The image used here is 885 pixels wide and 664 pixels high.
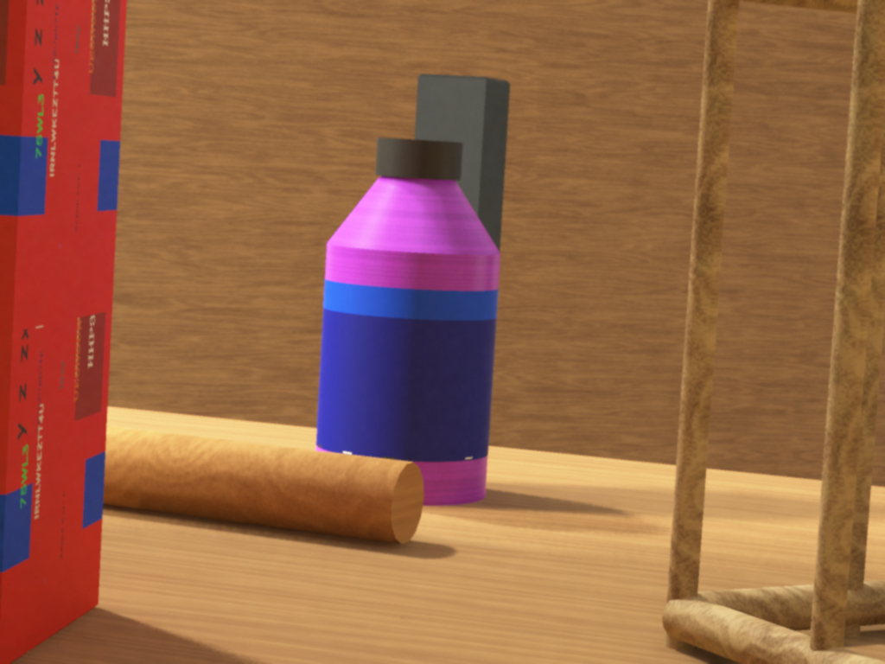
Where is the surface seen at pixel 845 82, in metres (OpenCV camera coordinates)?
(0.853, -0.527, 4.580)

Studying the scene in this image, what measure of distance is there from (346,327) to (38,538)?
0.828ft

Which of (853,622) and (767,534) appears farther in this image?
(767,534)

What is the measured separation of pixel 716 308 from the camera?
53.2cm

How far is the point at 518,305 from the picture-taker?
4.370m

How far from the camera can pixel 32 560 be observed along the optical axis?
491mm

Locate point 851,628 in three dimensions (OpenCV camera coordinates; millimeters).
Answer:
(107, 77, 564)

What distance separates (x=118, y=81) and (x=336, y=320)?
8.64 inches

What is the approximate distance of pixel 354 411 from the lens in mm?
733

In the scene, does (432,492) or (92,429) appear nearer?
(92,429)

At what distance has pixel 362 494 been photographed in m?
0.647

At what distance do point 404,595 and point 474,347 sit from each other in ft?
0.552

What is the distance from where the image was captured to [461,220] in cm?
73.8

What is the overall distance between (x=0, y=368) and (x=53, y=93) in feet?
0.208

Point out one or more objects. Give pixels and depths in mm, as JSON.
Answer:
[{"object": "bottle", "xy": [412, 324], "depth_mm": 726}]

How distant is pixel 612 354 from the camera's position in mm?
4453

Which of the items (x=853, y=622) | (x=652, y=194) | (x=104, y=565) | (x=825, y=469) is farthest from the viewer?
(x=652, y=194)

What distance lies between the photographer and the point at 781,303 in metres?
4.579
